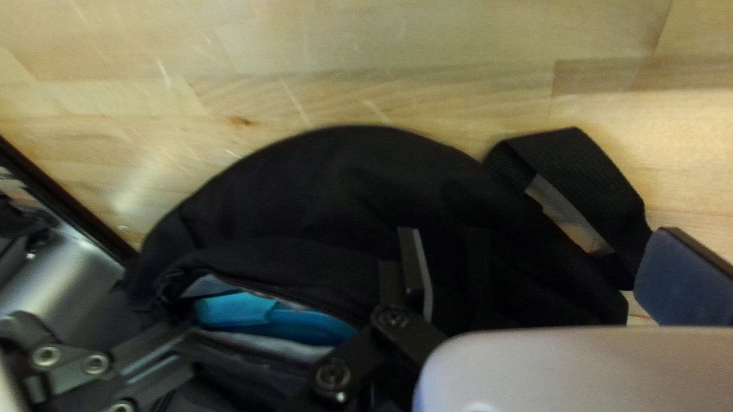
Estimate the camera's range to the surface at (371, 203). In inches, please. About 8.7 in
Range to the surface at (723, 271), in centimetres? About 11.7 cm
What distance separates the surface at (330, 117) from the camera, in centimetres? About 22.3 cm
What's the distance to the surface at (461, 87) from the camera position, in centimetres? About 18.2 cm
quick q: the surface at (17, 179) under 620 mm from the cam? Yes
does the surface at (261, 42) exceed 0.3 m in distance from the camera No
